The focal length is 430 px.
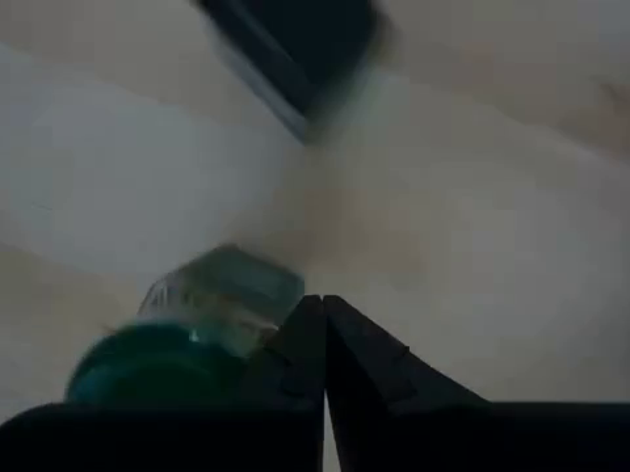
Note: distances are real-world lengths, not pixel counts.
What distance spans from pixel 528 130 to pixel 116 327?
202 millimetres

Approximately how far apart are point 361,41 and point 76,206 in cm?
15.0

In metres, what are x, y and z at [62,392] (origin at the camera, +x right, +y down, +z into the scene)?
(-0.123, 0.076, 0.198)

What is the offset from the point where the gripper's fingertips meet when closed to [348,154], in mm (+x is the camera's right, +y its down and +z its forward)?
(11, -54, 74)

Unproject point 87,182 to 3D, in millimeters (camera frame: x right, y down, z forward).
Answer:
(-103, -24, 186)

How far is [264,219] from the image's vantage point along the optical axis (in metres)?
0.187

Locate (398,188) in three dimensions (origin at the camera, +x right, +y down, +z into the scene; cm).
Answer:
(3.5, -2.0, 18.5)

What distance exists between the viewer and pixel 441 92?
180 mm

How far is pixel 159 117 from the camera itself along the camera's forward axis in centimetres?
18.2

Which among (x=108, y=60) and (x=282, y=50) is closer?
(x=282, y=50)

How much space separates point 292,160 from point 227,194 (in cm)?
3.2

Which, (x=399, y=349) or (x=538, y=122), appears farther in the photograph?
(x=538, y=122)

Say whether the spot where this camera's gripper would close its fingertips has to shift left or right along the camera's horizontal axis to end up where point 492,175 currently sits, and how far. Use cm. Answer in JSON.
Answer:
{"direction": "right", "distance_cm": 7.1}

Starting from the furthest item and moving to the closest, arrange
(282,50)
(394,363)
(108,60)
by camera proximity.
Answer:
(108,60) > (282,50) > (394,363)

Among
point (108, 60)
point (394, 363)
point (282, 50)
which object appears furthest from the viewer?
point (108, 60)

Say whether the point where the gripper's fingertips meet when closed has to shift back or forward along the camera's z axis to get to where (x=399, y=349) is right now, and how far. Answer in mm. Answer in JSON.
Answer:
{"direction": "back", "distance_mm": 34}

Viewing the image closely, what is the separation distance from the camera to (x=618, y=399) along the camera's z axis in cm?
19.6

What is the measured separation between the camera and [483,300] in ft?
0.626

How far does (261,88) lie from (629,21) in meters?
0.149

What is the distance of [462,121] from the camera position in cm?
18.2

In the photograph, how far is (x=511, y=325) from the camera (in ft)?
0.630

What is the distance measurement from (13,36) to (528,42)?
0.721 feet

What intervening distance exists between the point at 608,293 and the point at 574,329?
0.069 feet

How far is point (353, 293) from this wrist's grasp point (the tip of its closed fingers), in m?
0.083

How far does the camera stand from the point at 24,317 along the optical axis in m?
0.194

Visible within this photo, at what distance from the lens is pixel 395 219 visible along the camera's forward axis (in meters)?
0.187

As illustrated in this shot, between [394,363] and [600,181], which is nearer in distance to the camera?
[394,363]
